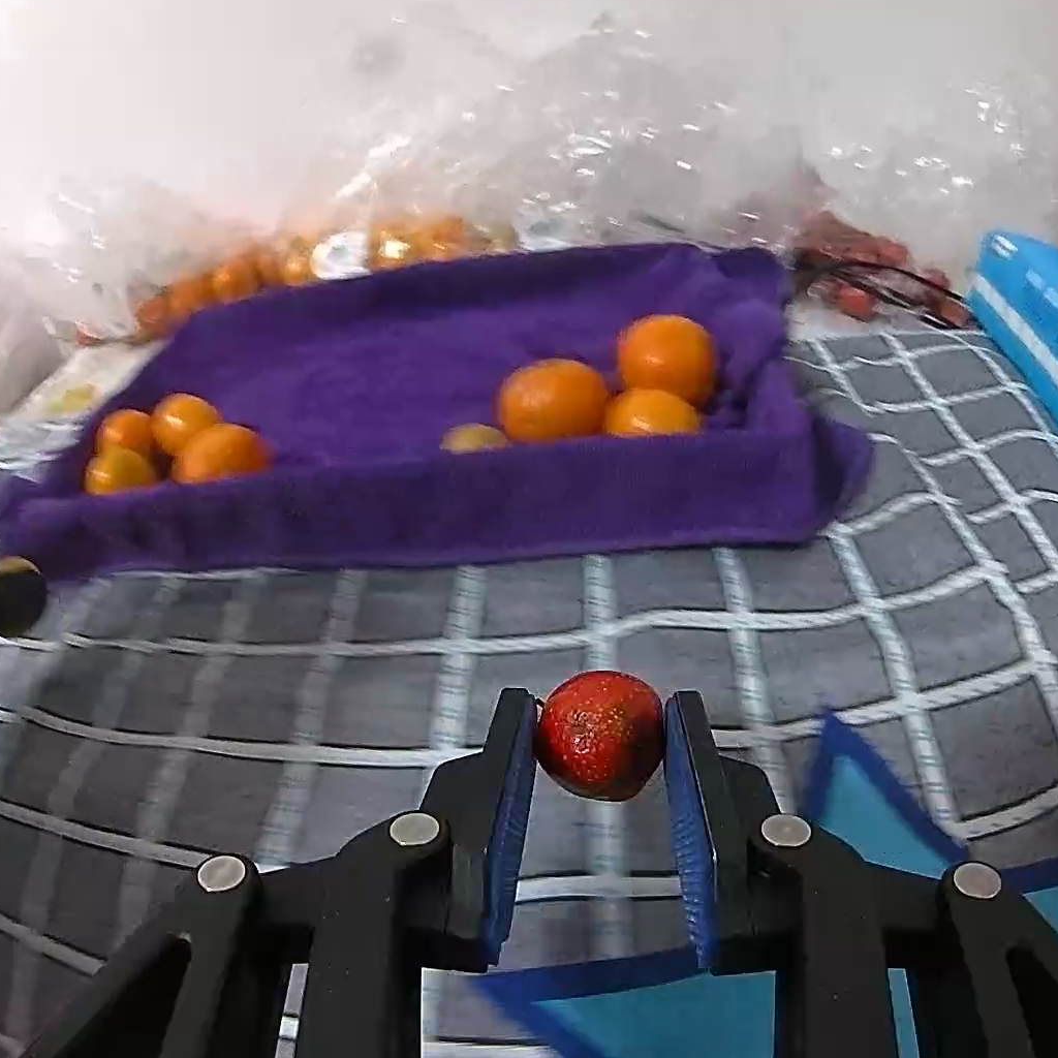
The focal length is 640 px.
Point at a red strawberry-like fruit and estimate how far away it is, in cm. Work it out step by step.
Location: (601, 718)
Endpoints: (588, 798), (614, 672)
Apparent size = √((614 − 588)² + (798 − 672)²) = 129 px
True size ≈ 2.3 cm
Distance = focal length × true size / apparent size = 640 × 2.3 / 129 = 11.4 cm
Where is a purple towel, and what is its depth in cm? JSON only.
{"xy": [349, 377], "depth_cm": 30.7}
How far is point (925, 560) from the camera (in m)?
0.19
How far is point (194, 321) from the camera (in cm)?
32.4
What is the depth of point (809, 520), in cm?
20.1
